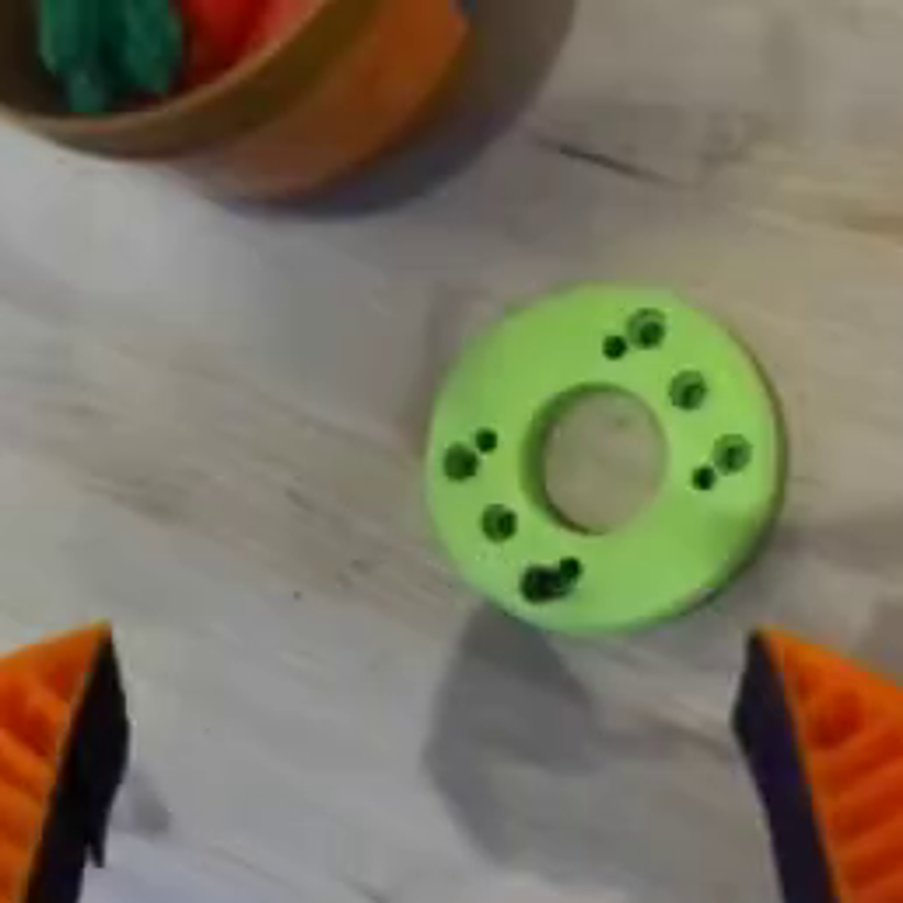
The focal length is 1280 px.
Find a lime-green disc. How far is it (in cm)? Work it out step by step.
Position in the image: (596, 337)
Opposite edges: (428, 460), (785, 460)
Span in the image = 785 − 428 = 357 px
Actual span ≈ 9.1 cm
Depth = focal length × actual span ÷ span in the image = 1280 × 9.1 ÷ 357 = 32.6 cm
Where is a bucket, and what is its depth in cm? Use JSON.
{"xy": [327, 99], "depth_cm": 29.5}
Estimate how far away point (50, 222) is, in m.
0.397
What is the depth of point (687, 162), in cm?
33.8
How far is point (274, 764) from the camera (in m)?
0.373
